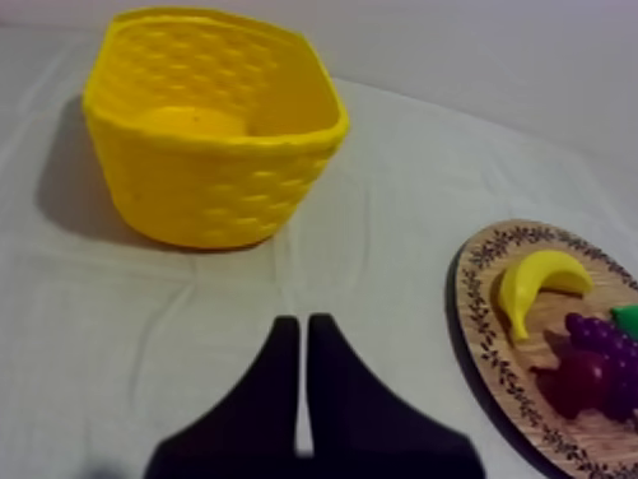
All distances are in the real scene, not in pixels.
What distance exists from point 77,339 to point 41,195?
154 mm

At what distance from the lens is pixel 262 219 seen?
359 millimetres

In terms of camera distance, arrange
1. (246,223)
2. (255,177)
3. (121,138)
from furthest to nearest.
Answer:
(246,223)
(255,177)
(121,138)

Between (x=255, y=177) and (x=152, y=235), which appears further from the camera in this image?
(x=152, y=235)

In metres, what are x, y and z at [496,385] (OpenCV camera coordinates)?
(0.133, 0.108, 0.339)

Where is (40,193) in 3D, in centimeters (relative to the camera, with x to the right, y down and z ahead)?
(-23.6, -4.0, 36.9)

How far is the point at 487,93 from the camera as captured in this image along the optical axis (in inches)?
28.14

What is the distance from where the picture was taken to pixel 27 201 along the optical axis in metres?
0.359

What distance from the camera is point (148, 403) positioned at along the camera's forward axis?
270 millimetres

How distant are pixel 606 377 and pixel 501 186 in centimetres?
31.7

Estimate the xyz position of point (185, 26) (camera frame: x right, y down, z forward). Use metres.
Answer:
(-0.129, -0.210, 0.438)

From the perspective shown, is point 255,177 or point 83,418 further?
point 255,177

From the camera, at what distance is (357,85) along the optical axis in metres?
0.693

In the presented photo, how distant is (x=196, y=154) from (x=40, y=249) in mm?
152

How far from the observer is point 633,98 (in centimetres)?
71.8

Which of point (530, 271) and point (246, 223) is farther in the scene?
point (530, 271)

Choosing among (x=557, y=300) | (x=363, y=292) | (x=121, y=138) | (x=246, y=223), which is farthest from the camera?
(x=557, y=300)

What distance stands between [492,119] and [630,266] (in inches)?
12.72

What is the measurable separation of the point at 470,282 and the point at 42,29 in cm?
66.3

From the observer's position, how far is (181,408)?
10.81 inches

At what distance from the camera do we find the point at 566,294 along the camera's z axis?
0.470 meters

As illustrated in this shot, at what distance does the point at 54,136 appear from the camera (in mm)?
428

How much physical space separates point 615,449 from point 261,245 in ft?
1.143
